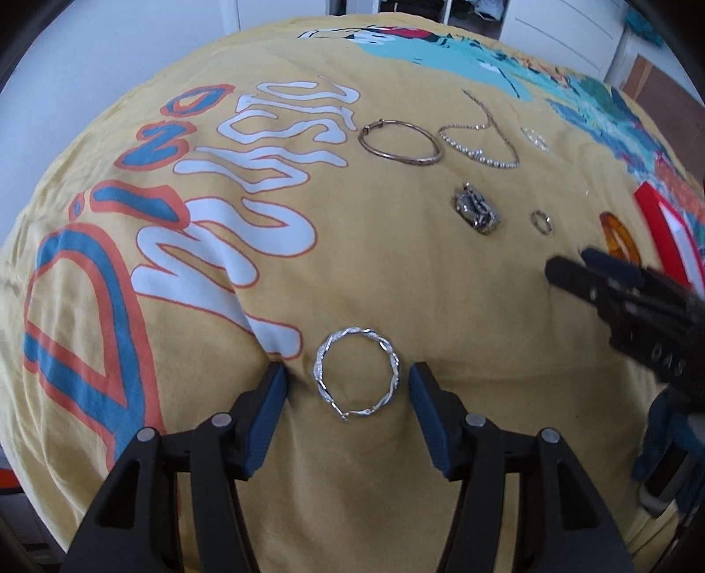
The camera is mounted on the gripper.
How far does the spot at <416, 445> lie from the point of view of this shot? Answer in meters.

0.095m

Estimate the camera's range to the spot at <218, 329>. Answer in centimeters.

10.5cm

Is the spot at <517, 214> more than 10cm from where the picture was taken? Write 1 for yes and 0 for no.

1

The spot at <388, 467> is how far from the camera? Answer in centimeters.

9.0cm

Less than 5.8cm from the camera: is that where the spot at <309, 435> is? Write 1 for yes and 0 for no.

0

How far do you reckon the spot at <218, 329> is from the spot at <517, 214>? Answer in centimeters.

19.5cm

